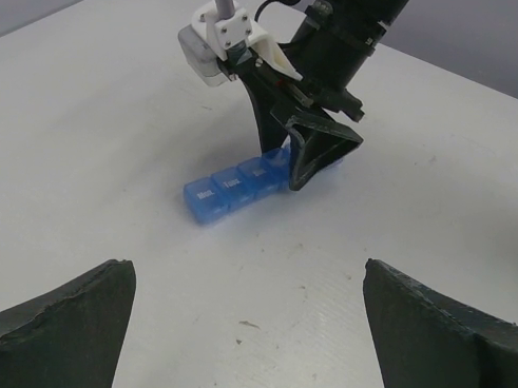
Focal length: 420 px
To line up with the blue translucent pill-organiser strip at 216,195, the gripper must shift left.
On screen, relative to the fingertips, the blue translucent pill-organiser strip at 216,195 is higher.
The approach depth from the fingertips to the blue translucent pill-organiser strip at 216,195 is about 0.169 m.
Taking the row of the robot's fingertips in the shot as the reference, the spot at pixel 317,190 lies above it.
